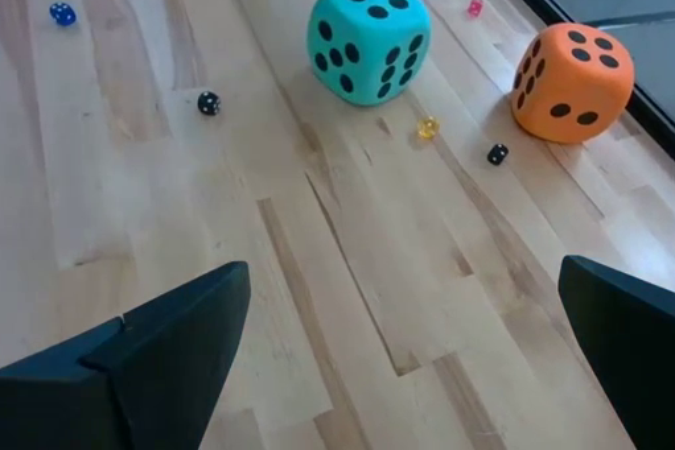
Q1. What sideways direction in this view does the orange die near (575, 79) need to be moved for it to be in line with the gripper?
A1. left

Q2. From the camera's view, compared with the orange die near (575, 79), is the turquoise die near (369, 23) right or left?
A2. left

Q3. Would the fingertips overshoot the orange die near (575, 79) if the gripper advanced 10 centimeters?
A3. No.

